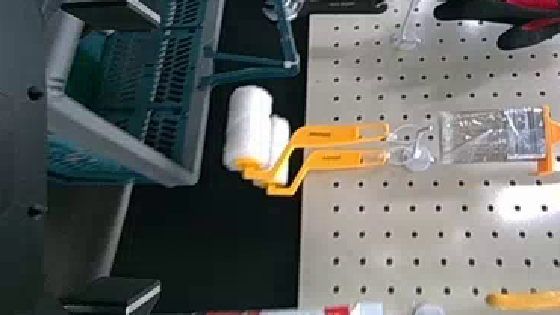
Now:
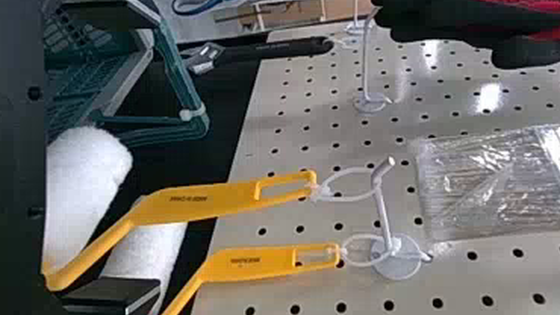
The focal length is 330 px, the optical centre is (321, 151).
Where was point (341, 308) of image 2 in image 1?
[385, 184]
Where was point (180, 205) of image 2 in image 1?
[317, 138]
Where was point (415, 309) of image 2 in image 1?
[424, 186]
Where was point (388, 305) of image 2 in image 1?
[410, 183]
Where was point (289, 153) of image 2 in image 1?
[347, 82]
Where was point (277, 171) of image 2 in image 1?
[340, 96]
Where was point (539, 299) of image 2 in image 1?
[487, 183]
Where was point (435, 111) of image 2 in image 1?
[451, 53]
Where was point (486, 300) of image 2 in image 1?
[460, 183]
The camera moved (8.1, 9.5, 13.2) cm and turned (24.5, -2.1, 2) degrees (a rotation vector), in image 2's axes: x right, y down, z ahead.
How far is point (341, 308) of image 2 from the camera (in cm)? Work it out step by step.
In image 1: (385, 184)
Lens distortion: small
With the camera's turn undone = (385, 184) rotated by (-24.5, 2.1, -2) degrees = (413, 341)
Disparity in x = 413 − 341 = 72 px
Pixels from centre = 413 − 321 = 92 px
Depth = (focal length × move right − pixels from centre × move ahead) / disparity = (330 × 8.1 − 92 × 13.2) / 72 = (2673 − 1214.4) / 72 = 1458.6 / 72 = 20.3 cm
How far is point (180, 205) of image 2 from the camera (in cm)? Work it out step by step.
In image 1: (317, 138)
Lens distortion: small
With the camera's turn undone = (317, 138) rotated by (-24.5, 2.1, -2) degrees = (332, 286)
Disparity in x = 332 − 180 = 152 px
Pixels from centre = 332 − 321 = 11 px
Depth = (focal length × move right − pixels from centre × move ahead) / disparity = (330 × 8.1 − 11 × 13.2) / 152 = (2673 − 145.2) / 152 = 2527.8 / 152 = 16.6 cm
